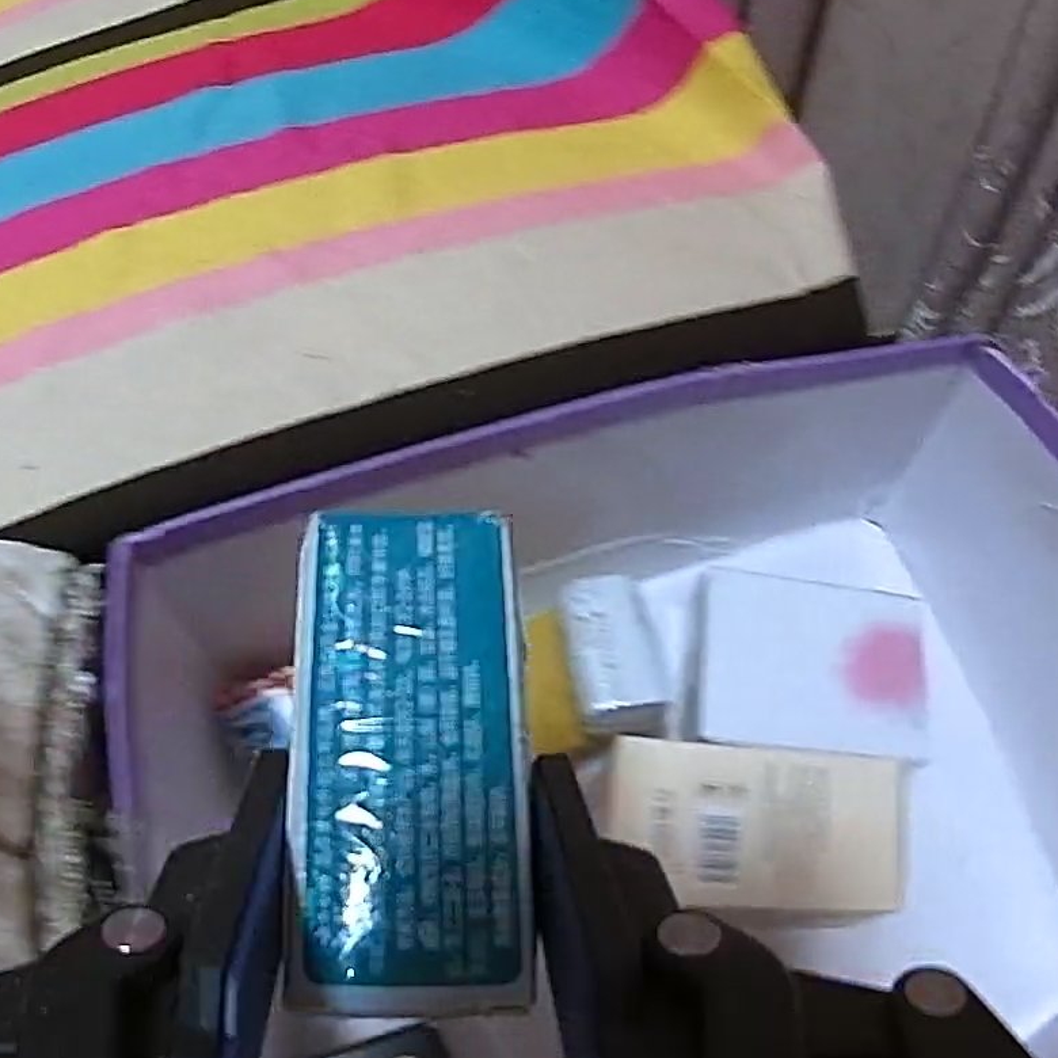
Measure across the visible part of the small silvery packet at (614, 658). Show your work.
Real size: about 2.9 cm
Opposite edges: (570, 668), (660, 648)
Size in the image = sqrt((660 - 570)^2 + (668 - 648)^2) = 92 px
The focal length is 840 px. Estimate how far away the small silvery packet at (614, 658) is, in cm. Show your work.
Depth = focal length * real size / size in the image = 840 * 2.9 / 92 = 26.5 cm
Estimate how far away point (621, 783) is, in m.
0.230
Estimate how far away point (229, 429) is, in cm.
23.4
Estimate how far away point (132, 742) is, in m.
0.181
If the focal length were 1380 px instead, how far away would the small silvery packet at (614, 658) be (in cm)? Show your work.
Depth = focal length * real size / size in the image = 1380 * 2.9 / 92 = 43.5 cm
